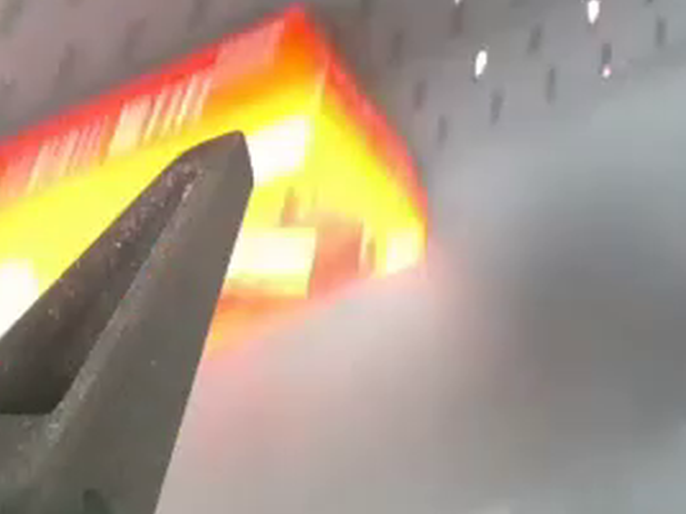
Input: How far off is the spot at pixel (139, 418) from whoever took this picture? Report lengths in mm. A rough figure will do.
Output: 92
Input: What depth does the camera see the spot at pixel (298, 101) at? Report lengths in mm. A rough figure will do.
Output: 275
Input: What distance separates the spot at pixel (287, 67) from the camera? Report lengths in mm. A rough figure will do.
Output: 280
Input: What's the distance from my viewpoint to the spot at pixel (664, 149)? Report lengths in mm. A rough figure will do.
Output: 320
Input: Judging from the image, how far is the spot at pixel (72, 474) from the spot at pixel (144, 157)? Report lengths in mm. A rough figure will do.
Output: 213
